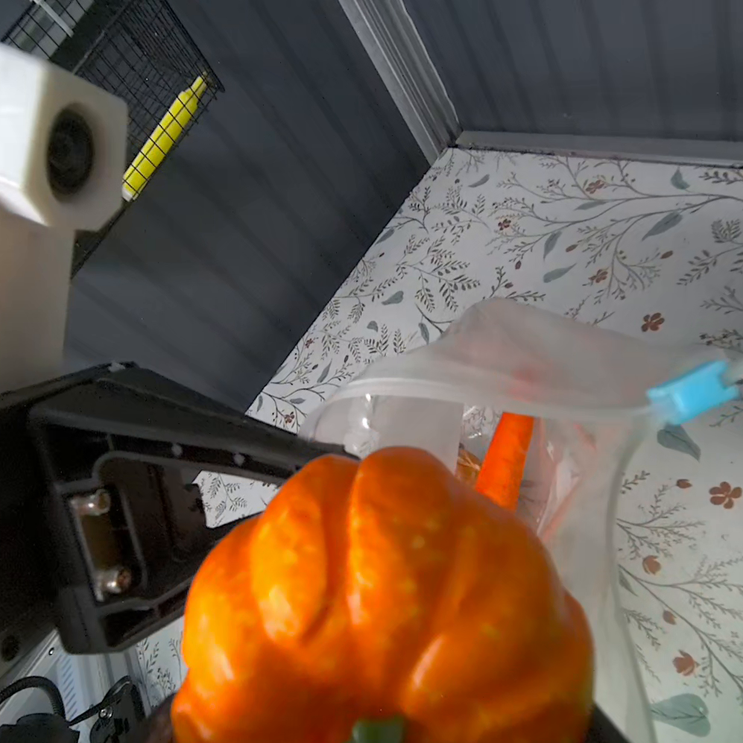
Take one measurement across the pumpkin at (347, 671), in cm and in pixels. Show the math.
Real size ≈ 6.2 cm
Endpoints: (188, 671), (592, 671)
Size in pixels = 592 - 188 = 404 px
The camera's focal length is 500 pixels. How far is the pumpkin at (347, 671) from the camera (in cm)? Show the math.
Depth = focal length * real size / size in pixels = 500 * 6.2 / 404 = 7.7 cm
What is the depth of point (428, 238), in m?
0.612
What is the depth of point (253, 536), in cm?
8.5
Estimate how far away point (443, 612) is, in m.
0.075
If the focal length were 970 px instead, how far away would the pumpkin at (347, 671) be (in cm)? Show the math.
Depth = focal length * real size / size in pixels = 970 * 6.2 / 404 = 14.9 cm
